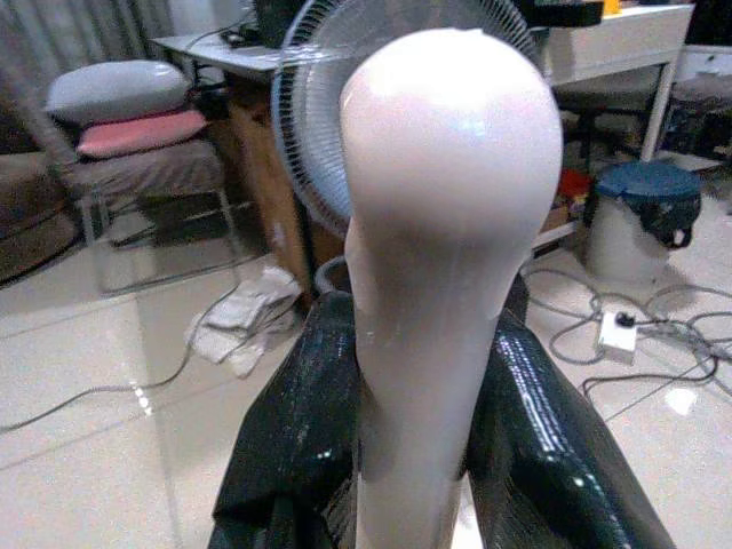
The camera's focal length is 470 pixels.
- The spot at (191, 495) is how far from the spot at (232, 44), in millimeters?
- 1098 mm.
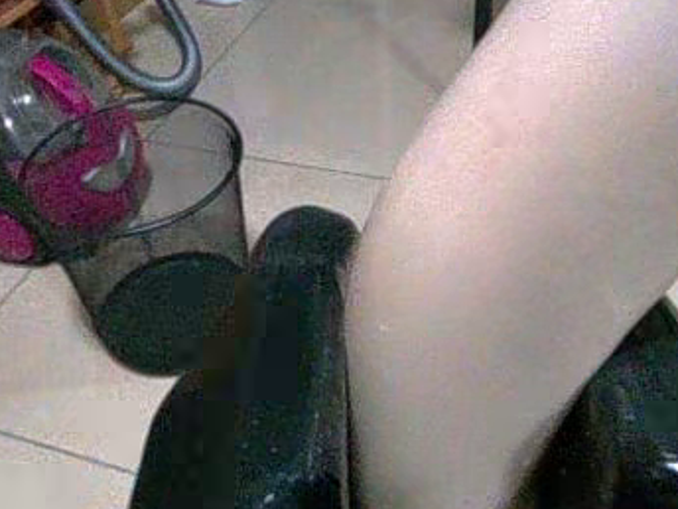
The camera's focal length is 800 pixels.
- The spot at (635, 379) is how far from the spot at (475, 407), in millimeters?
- 13 mm.
